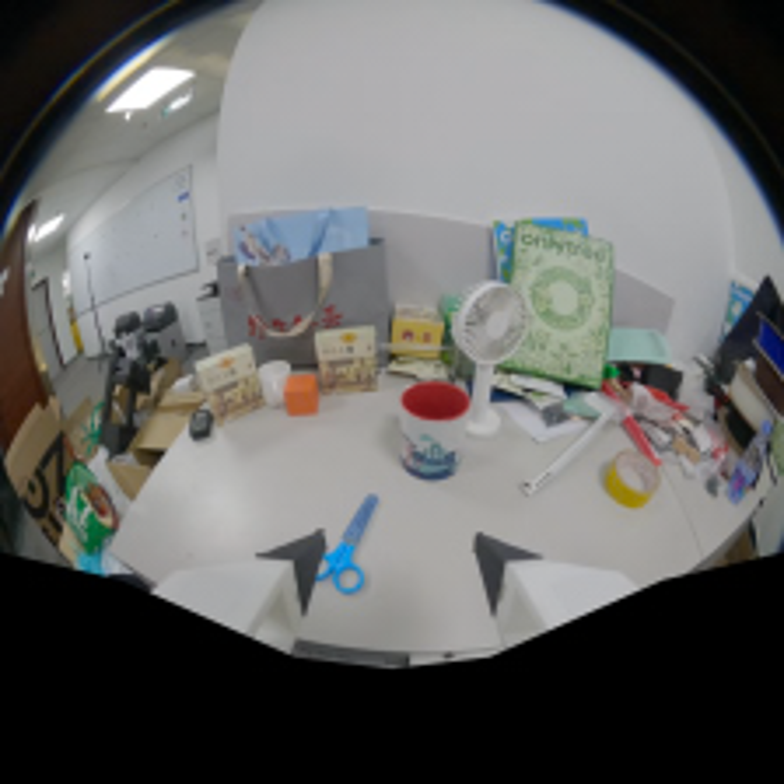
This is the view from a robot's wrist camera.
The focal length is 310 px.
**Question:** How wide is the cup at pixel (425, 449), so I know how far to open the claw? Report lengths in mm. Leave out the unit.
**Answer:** 65

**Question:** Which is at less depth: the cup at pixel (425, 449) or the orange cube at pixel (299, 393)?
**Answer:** cup

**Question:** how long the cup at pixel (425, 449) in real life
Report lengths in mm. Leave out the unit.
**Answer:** 117

